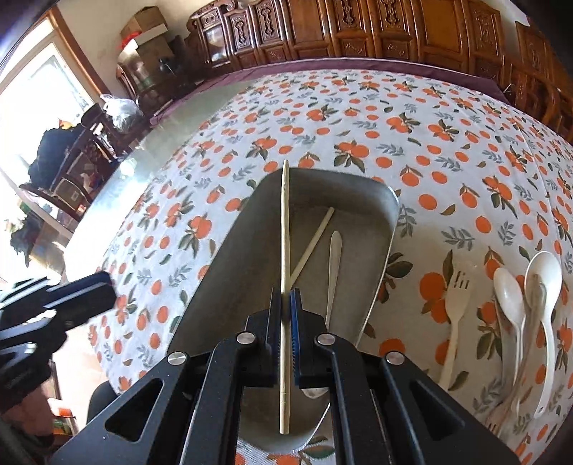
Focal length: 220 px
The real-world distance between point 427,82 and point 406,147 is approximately 30.5 cm.
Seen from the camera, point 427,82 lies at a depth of 32.4 cm.
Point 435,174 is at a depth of 20.8 cm.
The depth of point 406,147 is 24.0 cm.
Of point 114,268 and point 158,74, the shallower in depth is point 114,268.
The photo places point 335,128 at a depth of 29.6 cm.
